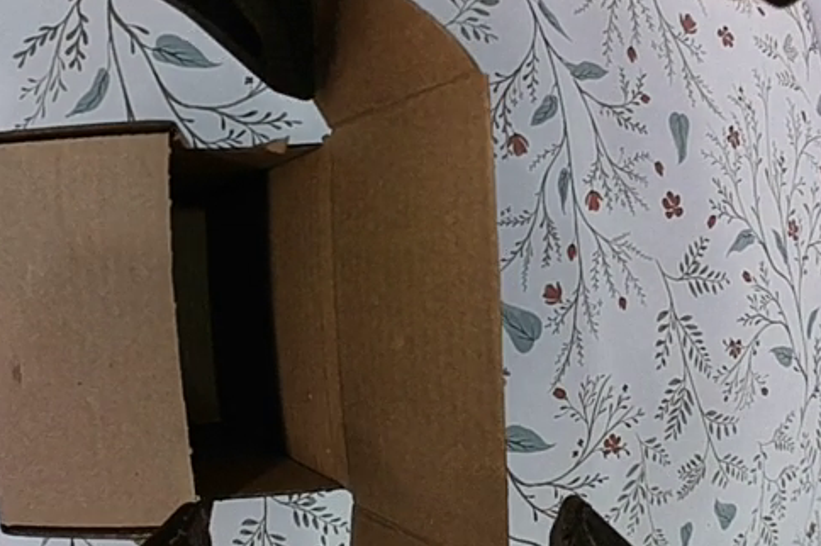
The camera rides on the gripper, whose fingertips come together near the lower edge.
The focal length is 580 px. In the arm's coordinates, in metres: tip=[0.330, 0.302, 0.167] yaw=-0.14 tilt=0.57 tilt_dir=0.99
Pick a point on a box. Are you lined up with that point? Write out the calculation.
Box: pixel (321, 306)
Spot straight below the gripper: (313, 430)
Error right in the image: about 0.003 m
Error up in the image: about 0.038 m
Image right, in the arm's axes = (cos(yaw), sin(yaw)) = (cos(-0.14), sin(-0.14)) = (0.990, -0.140)
Image up, in the arm's axes = (-sin(yaw), cos(yaw)) = (0.140, 0.990)
Move = error right * image right + error up * image up = 0.003 * (0.990, -0.140) + 0.038 * (0.140, 0.990) = (0.008, 0.037) m
Target = tip + move = (0.330, 0.302) + (0.008, 0.037) = (0.338, 0.339) m
Distance to move = sqrt(0.008^2 + 0.037^2) = 0.038 m
Lined up (within 0.02 m)? 0.038 >= 0.02, so no
